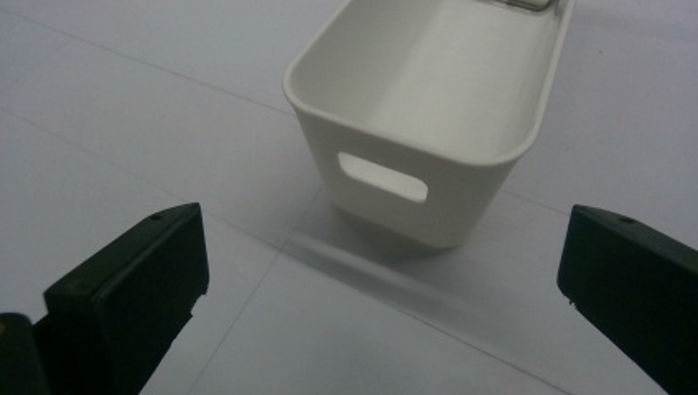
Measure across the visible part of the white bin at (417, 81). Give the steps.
Real size ~ 9.9 cm
Edge pixels: (292, 64), (538, 133)
Size in the image = sqrt((538 - 292)**2 + (133 - 64)**2) = 255 px
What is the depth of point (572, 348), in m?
0.174
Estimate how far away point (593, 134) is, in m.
0.233
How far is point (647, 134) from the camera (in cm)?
22.9
